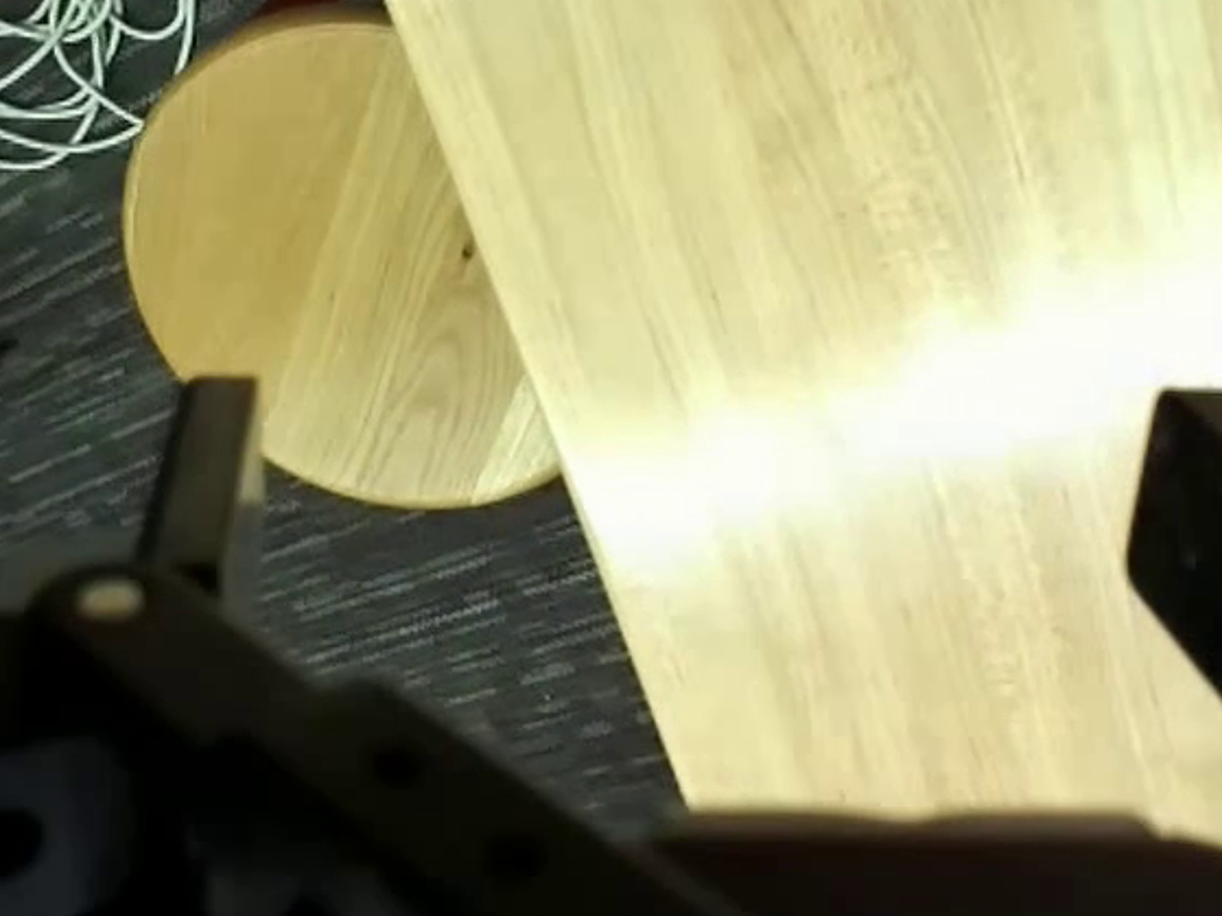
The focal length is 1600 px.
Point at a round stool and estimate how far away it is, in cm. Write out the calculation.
Location: (307, 272)
Edge pixels: (220, 48), (395, 505)
Size in pixels = √((395 - 220)² + (505 - 48)²) = 489 px
True size ≈ 31.5 cm
Distance from the camera = focal length × true size / size in pixels = 1600 × 31.5 / 489 = 103.1 cm
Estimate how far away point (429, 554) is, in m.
1.92
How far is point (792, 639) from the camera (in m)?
0.60
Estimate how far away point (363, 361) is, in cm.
99.0
